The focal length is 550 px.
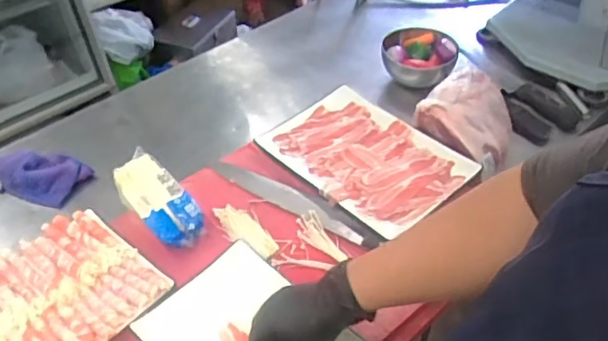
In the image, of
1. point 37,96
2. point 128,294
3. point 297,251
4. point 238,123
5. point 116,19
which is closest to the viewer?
point 128,294

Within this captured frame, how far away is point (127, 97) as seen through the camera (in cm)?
111.5

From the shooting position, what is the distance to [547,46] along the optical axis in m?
1.078

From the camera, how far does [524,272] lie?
14.96 inches

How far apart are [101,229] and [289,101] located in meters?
0.466

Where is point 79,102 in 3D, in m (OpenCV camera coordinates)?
(-0.835, -0.254, 2.047)

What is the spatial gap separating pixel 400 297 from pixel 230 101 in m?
0.651

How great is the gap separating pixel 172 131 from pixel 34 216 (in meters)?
0.266

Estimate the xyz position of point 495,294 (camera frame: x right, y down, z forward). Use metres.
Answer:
(0.145, 0.093, 0.415)

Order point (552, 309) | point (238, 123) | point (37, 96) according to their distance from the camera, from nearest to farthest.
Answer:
point (552, 309)
point (238, 123)
point (37, 96)

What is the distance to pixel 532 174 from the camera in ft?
1.556

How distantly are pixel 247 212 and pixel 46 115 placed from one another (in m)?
1.476

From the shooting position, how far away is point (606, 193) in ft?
1.079

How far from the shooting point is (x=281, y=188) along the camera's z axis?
821mm

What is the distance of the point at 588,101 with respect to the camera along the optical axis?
1.010 m

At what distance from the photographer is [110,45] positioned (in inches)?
82.15

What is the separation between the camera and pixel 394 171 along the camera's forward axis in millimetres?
819

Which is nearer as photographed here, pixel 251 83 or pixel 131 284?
pixel 131 284

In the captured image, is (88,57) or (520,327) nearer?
(520,327)

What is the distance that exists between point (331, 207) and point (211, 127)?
338 mm

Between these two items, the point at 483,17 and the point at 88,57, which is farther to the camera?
the point at 88,57

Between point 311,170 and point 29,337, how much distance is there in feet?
1.404

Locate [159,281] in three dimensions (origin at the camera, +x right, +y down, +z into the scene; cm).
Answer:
(-17.9, 13.8, 68.1)
